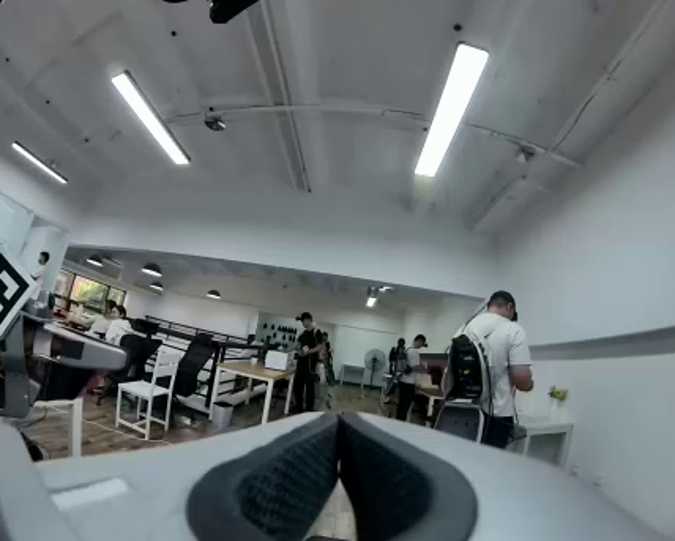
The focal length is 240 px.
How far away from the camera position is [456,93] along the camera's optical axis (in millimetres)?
1317

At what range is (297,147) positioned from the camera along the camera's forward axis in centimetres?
275.6

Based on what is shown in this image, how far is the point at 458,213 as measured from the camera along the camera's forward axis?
3.368 m

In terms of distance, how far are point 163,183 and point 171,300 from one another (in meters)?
3.670

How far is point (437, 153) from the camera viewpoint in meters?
1.865

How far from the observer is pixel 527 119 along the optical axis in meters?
1.631

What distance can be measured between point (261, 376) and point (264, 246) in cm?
179.0

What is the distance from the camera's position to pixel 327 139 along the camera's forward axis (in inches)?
107.22

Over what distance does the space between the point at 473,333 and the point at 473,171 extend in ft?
6.793

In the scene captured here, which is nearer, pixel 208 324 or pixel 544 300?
pixel 544 300

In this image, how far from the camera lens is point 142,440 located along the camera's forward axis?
1.481 metres

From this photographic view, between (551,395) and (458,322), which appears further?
(458,322)

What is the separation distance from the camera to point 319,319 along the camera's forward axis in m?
6.255

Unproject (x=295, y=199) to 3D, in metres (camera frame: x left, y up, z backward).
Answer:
(0.643, 1.102, -3.607)

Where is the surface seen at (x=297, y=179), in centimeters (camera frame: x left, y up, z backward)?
(59.8, 137.0, -344.8)

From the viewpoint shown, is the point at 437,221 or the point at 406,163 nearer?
the point at 406,163

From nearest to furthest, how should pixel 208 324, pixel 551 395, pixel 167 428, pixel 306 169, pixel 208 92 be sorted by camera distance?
pixel 551 395, pixel 167 428, pixel 208 92, pixel 306 169, pixel 208 324

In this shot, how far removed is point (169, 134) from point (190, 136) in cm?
103.4

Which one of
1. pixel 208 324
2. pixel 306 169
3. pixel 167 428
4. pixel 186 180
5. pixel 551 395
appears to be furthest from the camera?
pixel 208 324

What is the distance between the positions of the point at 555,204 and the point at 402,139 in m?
1.839

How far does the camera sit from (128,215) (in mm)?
3745

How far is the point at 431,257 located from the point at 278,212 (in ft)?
7.733

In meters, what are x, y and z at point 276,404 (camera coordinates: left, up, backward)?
(1.150, -2.476, -3.931)
